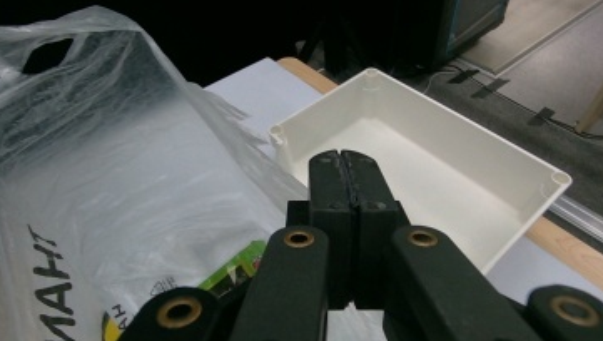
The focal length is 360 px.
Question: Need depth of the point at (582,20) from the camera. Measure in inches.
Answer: Approx. 76.8 in

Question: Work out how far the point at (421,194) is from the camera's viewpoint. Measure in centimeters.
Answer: Approx. 46.9 cm

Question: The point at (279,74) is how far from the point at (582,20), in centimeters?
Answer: Approx. 215.7 cm

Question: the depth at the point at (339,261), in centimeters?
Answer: Approx. 8.1 cm

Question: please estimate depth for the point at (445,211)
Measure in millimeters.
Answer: Approx. 448 mm

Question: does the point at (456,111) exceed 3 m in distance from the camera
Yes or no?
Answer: No

